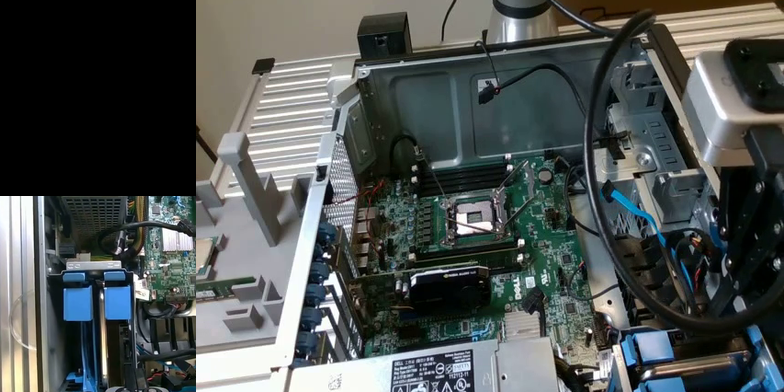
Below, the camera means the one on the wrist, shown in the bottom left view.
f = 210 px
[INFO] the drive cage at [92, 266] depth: 173 millimeters
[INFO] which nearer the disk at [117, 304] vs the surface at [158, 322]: the disk at [117, 304]
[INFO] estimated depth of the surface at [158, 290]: 306 millimeters
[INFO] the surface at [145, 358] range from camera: 187 millimeters
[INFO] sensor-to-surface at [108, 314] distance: 171 millimeters
